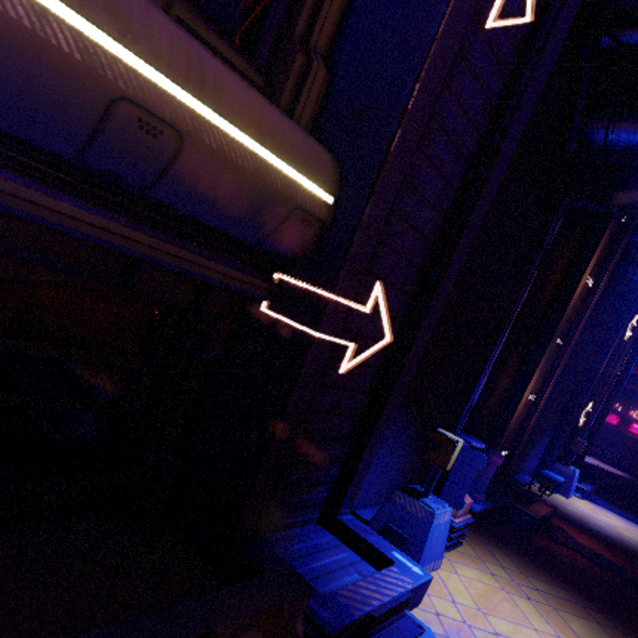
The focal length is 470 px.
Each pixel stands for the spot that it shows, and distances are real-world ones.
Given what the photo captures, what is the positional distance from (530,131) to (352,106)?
3.98 m

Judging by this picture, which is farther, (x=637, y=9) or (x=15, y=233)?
(x=637, y=9)

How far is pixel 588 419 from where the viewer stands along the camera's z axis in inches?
814

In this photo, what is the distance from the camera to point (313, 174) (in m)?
4.77

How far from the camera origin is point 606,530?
48.2ft

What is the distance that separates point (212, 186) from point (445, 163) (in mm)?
3255

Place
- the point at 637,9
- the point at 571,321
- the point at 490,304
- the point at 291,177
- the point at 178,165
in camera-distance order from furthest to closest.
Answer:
the point at 571,321 > the point at 490,304 > the point at 637,9 > the point at 291,177 > the point at 178,165

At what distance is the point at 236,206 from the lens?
14.1ft

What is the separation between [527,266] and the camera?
9993 mm

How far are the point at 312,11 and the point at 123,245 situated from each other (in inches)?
129

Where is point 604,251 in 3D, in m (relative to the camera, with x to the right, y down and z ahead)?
(7.38, -1.65, 13.33)

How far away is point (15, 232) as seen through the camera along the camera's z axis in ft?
12.8

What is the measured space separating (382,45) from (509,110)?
7.34 feet

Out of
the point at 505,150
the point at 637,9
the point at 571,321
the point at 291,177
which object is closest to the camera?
the point at 291,177

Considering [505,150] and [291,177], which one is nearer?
[291,177]

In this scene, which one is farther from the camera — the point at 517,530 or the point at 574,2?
the point at 517,530

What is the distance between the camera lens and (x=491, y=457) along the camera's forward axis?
8683mm

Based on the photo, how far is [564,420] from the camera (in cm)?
1888

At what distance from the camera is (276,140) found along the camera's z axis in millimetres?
4322

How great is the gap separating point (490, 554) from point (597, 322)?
11.0m

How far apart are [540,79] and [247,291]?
4.75 metres

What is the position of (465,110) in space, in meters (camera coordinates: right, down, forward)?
(1.67, -2.38, 6.03)

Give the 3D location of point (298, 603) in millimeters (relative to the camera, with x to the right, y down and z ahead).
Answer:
(-179, 2474, 3866)
